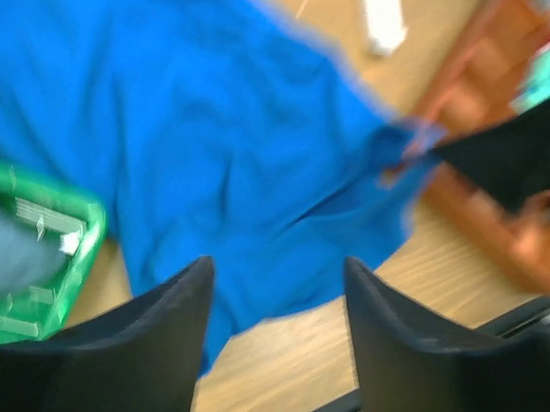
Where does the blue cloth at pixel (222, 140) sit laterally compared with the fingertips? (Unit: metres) Roughly 0.058 metres to the left for the blue cloth at pixel (222, 140).
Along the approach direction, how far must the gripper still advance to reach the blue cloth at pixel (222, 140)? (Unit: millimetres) 190 millimetres in the pointing direction.
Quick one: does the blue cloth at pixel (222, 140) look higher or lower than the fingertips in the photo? In the photo, the blue cloth at pixel (222, 140) appears higher than the fingertips.
